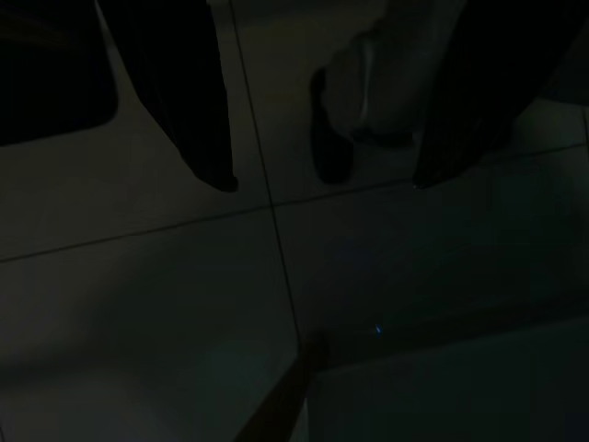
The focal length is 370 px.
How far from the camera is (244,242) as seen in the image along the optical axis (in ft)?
2.134

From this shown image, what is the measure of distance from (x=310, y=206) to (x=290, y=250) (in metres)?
0.085

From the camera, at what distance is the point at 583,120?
2.061 feet

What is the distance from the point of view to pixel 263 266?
655 mm

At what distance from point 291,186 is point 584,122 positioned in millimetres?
524

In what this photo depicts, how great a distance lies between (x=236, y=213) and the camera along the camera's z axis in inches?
25.33

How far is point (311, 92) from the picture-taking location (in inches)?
24.48

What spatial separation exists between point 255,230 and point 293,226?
0.221 ft

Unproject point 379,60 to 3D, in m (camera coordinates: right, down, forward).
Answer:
(0.058, -0.113, 0.246)

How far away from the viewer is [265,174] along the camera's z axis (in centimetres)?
64.0

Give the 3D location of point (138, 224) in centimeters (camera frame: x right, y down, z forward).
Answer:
(-27.9, -0.5, 64.9)

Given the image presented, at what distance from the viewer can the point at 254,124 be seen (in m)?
0.628

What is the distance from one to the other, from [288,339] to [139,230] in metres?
0.333

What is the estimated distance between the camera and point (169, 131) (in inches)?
3.25

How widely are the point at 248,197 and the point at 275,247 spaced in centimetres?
10.1

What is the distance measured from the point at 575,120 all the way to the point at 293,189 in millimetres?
507

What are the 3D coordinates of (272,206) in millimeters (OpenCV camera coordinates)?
(-39, -36, 646)

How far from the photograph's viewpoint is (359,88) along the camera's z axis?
0.923 ft
